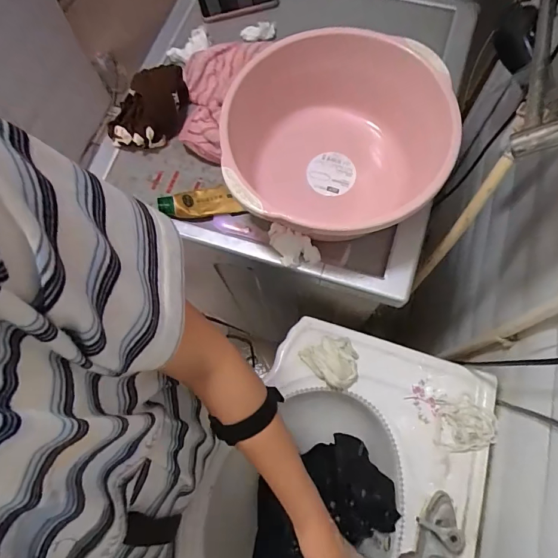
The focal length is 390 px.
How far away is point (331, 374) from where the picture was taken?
2.086 feet

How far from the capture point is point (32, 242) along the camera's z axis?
18.7 cm

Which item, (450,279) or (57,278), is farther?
(450,279)

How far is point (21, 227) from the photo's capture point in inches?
7.13

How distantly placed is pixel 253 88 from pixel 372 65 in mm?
185

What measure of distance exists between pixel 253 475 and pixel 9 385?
53.2 centimetres

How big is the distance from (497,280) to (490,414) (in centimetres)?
29.4

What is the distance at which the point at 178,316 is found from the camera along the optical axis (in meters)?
0.30

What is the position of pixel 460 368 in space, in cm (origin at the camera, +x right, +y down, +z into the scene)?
(30.9, 15.2, 66.7)

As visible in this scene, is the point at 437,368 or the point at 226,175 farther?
the point at 437,368

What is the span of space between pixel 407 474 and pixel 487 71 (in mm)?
1075

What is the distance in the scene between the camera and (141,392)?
0.35 m

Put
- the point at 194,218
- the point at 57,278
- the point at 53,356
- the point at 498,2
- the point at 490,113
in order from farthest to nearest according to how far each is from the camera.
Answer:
the point at 490,113 > the point at 498,2 > the point at 194,218 > the point at 53,356 > the point at 57,278

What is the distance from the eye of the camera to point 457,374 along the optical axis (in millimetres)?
664

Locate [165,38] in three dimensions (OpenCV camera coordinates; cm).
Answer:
(-25.5, -53.9, 87.8)

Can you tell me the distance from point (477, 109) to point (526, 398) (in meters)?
0.96

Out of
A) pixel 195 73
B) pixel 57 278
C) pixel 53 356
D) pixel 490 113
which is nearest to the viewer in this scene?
pixel 57 278

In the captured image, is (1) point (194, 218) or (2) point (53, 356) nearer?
(2) point (53, 356)

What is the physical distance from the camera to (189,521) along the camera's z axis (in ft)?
1.99

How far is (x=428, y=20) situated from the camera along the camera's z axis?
2.460 ft

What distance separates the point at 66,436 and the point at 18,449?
2.7cm

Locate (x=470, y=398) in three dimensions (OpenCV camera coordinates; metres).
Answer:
(0.317, 0.198, 0.650)

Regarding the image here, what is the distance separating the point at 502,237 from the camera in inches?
33.49
